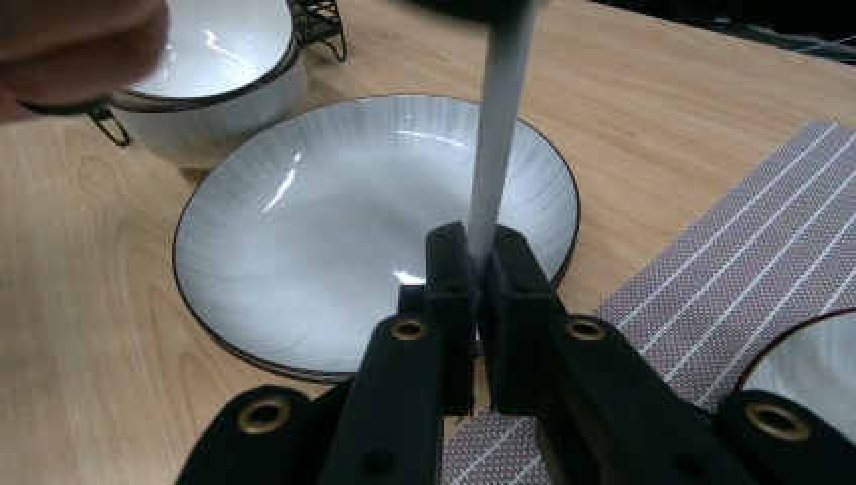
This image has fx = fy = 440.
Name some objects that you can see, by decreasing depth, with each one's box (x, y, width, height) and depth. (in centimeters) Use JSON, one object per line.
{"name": "white bowl", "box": [127, 0, 166, 99], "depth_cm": 24.5}
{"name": "white bowl", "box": [109, 42, 198, 128], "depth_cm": 22.9}
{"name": "white bowl", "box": [174, 95, 405, 285], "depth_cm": 22.4}
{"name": "gray striped placemat", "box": [442, 119, 414, 364], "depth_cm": 20.8}
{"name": "white plate", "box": [739, 311, 117, 134], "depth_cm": 14.6}

